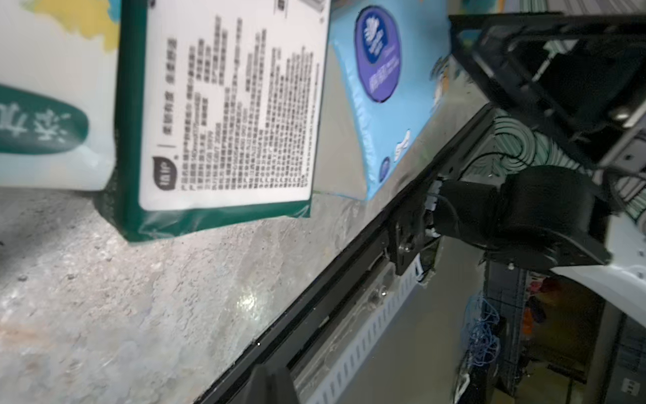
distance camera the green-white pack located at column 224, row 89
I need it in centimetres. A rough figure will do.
11 centimetres

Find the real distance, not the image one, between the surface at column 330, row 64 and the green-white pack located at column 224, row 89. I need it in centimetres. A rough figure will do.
7 centimetres

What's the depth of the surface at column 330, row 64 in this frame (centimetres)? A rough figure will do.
16 centimetres

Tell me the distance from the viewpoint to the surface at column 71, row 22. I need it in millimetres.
67 millimetres

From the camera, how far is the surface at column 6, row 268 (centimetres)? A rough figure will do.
11 centimetres

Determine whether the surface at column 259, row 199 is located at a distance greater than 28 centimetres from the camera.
No

